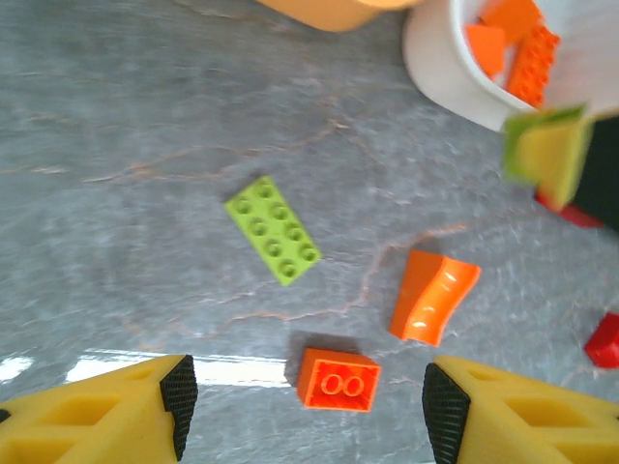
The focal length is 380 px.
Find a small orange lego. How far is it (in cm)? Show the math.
Pixel: (338, 378)
Opposite edges: (299, 376), (376, 387)
Size in pixels = sqrt((376 - 299)**2 + (387 - 376)**2) = 78 px
Real size ~ 5.2 cm
Distance from the camera = focal length * real size / size in pixels = 380 * 5.2 / 78 = 25.3 cm
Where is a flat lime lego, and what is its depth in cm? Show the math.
Pixel: (274, 231)
Opposite edges: (244, 189), (304, 271)
Size in pixels = sqrt((304 - 244)**2 + (271 - 189)**2) = 102 px
Real size ~ 6.3 cm
Distance from the camera = focal length * real size / size in pixels = 380 * 6.3 / 102 = 23.5 cm
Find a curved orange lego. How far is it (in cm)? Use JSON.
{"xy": [432, 296], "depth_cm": 26.1}
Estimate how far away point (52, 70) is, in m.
0.193
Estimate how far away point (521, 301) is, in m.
0.327
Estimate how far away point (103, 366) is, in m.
0.213
